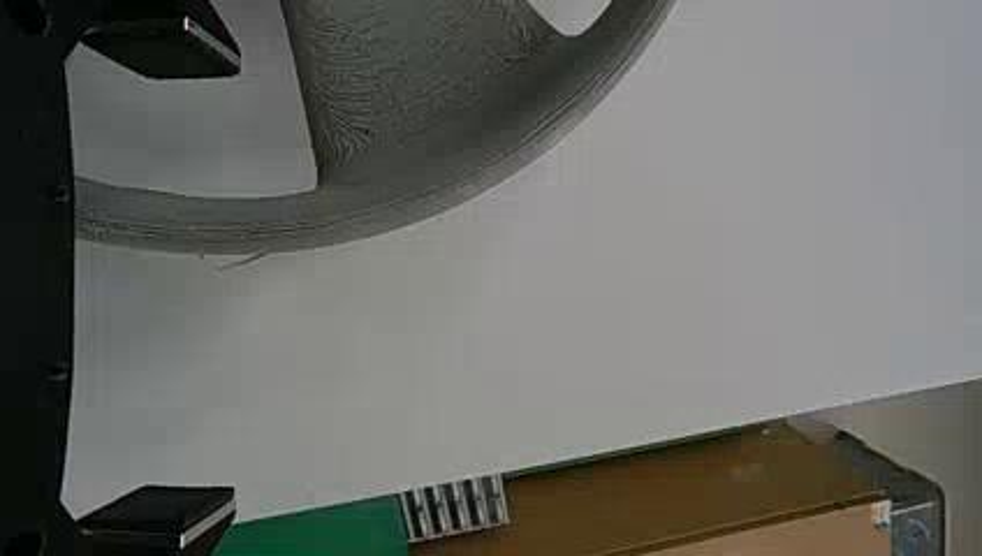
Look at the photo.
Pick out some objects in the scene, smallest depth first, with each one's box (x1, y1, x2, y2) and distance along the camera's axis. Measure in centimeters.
1. gray 3D printed wheel: [76, 0, 672, 255], 14.1 cm
2. brown cardboard box: [410, 424, 889, 556], 108.9 cm

